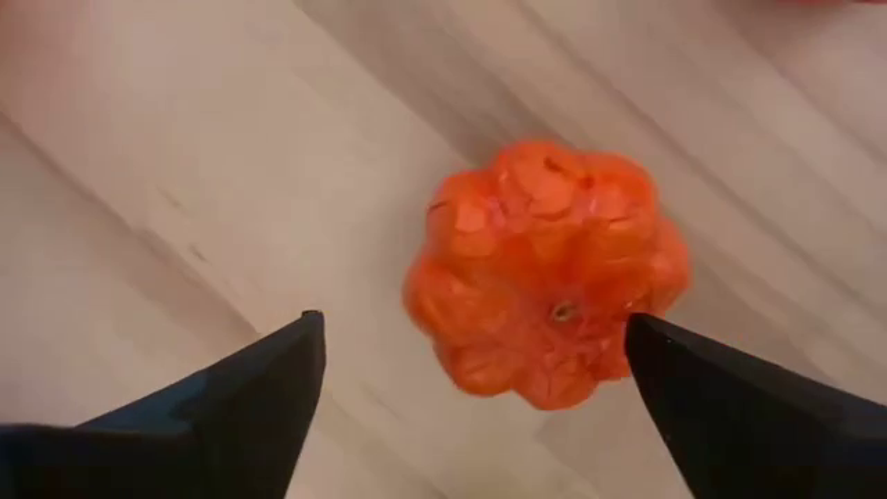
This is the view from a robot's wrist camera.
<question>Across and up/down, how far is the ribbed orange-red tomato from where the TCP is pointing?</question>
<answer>Right: 1.7cm; up: 0.7cm</answer>
